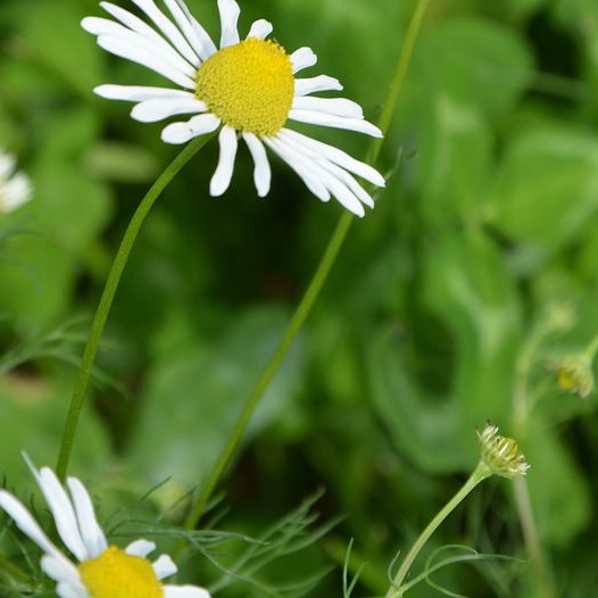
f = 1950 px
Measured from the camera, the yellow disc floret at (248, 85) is 15.0 centimetres away.
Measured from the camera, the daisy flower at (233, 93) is 15.0 centimetres away.
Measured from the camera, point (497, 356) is 22.3 centimetres away.
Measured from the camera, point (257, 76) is 15.1 centimetres away.
